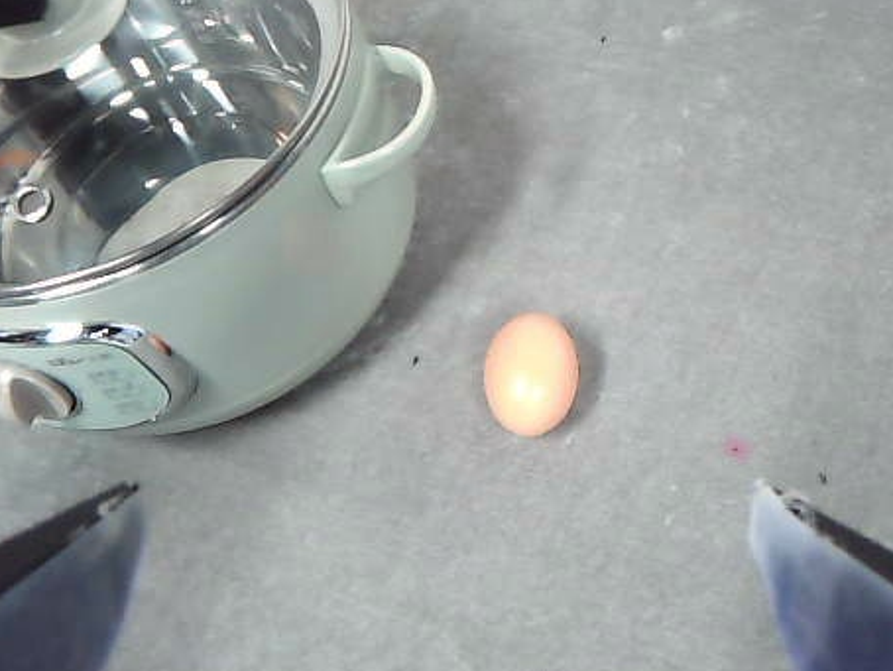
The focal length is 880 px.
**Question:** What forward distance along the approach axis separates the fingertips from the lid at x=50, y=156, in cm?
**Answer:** 35.4

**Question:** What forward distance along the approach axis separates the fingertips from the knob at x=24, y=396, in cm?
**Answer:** 21.6

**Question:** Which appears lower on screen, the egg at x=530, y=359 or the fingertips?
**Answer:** the fingertips

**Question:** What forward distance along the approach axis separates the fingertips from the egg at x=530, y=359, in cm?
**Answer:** 24.3

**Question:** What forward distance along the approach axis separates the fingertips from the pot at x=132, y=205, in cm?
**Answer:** 36.5

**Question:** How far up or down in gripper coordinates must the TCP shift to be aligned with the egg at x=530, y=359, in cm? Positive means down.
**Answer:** 7.8

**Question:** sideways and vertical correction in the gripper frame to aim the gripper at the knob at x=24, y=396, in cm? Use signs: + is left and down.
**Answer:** 18.2, 8.3

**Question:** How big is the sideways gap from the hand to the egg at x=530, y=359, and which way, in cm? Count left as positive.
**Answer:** -2.7

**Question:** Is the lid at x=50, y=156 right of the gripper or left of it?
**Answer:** left

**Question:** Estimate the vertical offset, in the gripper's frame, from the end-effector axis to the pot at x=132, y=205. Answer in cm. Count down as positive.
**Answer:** 3.7

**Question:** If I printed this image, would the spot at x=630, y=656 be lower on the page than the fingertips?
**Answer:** yes

